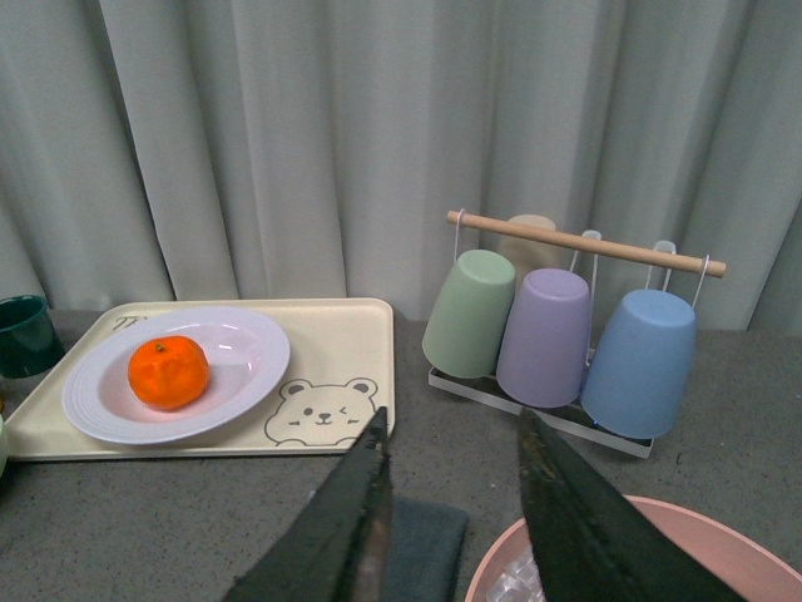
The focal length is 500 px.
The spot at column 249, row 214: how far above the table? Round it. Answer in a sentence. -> Its height is 0.14 m.
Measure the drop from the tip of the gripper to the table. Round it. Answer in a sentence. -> I'd estimate 0.28 m.
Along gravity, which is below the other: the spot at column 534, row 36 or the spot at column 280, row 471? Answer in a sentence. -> It's the spot at column 280, row 471.
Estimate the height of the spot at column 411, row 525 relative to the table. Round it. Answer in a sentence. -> Its height is 0.02 m.
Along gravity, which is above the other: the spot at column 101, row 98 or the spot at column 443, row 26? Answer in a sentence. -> It's the spot at column 443, row 26.
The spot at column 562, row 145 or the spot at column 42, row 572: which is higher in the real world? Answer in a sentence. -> The spot at column 562, row 145 is higher.
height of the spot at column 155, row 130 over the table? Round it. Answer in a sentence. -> Its height is 0.25 m.
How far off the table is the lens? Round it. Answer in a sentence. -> It's 0.35 m up.
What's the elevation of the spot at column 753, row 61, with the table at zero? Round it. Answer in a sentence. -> Its height is 0.32 m.
